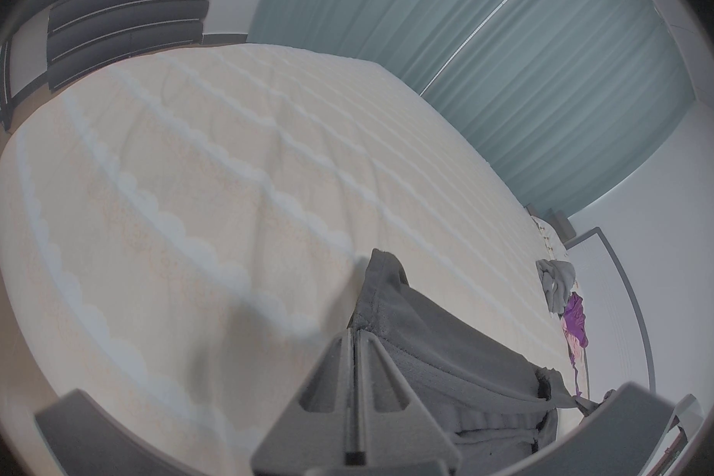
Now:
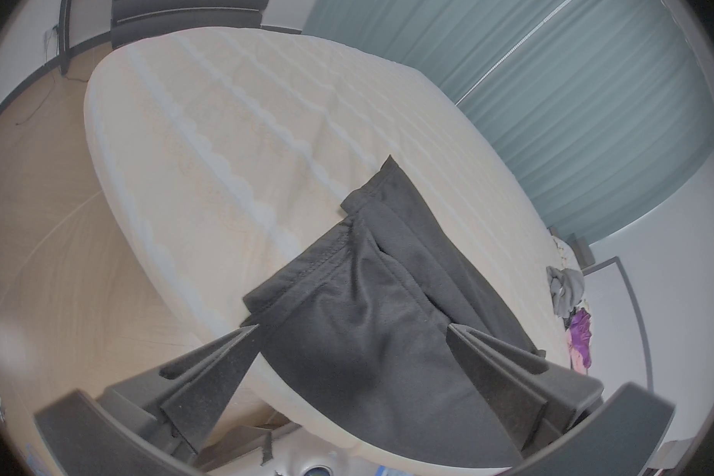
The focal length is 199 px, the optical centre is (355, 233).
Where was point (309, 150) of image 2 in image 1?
[247, 274]
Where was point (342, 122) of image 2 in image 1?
[292, 184]
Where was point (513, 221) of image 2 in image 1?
[501, 226]
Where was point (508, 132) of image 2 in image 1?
[476, 117]
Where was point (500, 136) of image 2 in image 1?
[469, 122]
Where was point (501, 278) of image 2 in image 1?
[503, 317]
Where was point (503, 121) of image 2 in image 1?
[471, 106]
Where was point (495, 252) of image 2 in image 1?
[494, 286]
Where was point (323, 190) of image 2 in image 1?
[284, 341]
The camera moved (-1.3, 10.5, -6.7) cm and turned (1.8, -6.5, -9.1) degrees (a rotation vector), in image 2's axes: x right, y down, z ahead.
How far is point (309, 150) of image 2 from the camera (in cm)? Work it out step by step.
In image 1: (247, 274)
Lens distortion: too large to triangulate
Estimated depth ≈ 19.2 cm
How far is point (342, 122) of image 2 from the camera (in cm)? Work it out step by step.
In image 1: (292, 184)
Lens distortion: too large to triangulate
Estimated depth ≈ 24.9 cm
